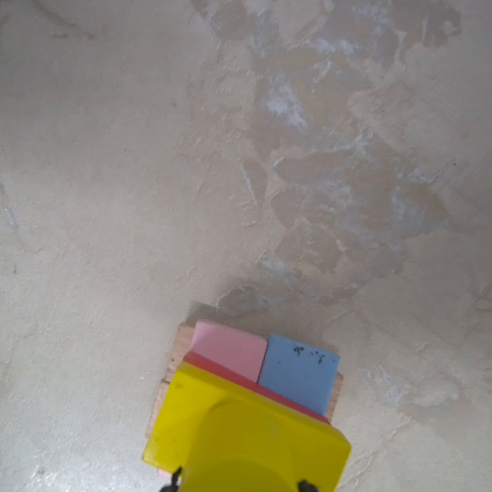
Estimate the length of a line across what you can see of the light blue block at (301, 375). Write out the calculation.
True size ≈ 2.9 cm
Opposite edges: (263, 363), (333, 386)
Apparent size = √((333 - 263)² + (386 - 363)²) = 74 px
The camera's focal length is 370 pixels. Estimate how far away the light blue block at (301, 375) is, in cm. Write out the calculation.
Distance from the camera = focal length × true size / apparent size = 370 × 2.9 / 74 = 14.5 cm
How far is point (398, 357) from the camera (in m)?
0.176
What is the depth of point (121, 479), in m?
0.178
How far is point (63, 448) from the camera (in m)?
0.178
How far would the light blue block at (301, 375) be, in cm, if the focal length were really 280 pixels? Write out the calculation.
Distance from the camera = focal length × true size / apparent size = 280 × 2.9 / 74 = 11.0 cm
